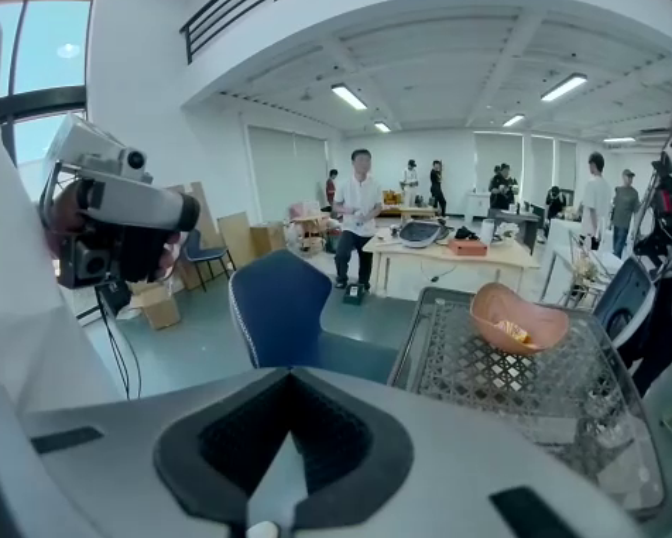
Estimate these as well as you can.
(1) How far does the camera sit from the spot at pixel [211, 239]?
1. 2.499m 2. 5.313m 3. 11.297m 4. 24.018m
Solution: 1. 2.499m
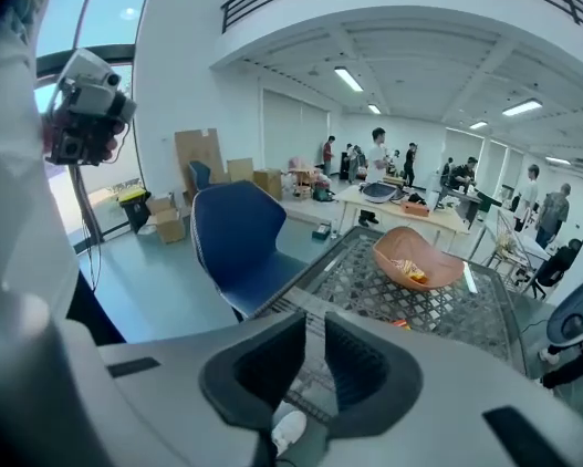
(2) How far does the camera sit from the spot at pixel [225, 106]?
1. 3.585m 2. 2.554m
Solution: 2. 2.554m
